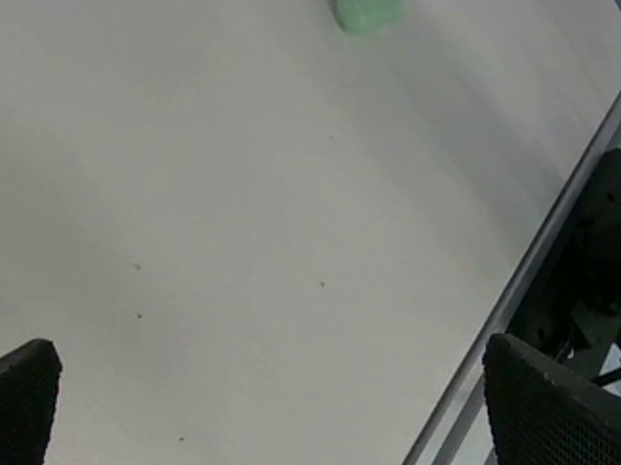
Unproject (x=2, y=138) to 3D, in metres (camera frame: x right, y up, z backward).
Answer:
(-0.119, 0.036, -0.283)

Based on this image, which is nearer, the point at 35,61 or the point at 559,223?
the point at 35,61

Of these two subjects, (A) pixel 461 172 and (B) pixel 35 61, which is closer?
(B) pixel 35 61

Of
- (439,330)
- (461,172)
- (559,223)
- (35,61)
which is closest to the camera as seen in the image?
(35,61)

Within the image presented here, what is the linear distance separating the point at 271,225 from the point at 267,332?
0.05 meters

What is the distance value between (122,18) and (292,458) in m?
0.21

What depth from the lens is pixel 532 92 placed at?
0.52m

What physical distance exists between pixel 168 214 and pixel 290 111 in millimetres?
94

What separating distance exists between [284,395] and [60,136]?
0.484 ft

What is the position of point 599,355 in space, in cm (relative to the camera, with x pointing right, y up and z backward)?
(17.9, -7.7, -47.0)

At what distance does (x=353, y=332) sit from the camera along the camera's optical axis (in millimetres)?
368

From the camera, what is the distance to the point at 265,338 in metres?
0.34

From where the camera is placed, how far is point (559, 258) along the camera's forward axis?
1.549ft

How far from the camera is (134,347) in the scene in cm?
29.5

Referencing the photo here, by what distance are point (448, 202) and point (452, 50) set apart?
0.10m

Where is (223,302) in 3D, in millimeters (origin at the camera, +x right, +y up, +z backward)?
(-38, -31, -326)

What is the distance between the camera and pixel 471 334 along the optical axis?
0.42m

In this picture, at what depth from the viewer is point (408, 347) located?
0.39 metres

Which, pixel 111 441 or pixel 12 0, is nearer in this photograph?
pixel 111 441

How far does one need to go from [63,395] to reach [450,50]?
32.1 cm

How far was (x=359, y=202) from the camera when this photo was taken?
1.285 ft

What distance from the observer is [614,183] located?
533 millimetres

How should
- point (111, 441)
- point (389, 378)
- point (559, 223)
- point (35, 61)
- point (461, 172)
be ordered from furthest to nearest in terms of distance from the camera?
point (559, 223), point (461, 172), point (389, 378), point (35, 61), point (111, 441)
